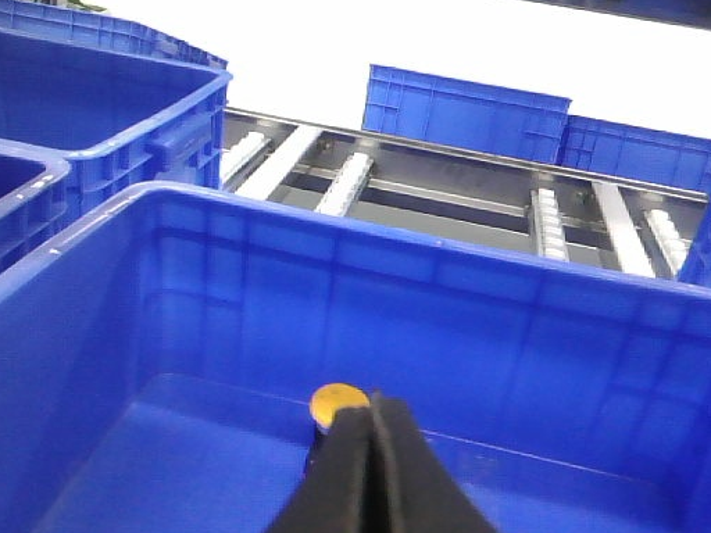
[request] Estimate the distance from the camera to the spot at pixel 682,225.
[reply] 110.0 centimetres
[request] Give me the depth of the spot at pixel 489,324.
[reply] 46.9 centimetres
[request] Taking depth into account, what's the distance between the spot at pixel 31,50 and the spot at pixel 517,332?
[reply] 64.1 centimetres
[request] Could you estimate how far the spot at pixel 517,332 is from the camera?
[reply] 46.8 centimetres
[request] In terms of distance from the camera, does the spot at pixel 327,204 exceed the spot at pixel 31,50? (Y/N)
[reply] Y
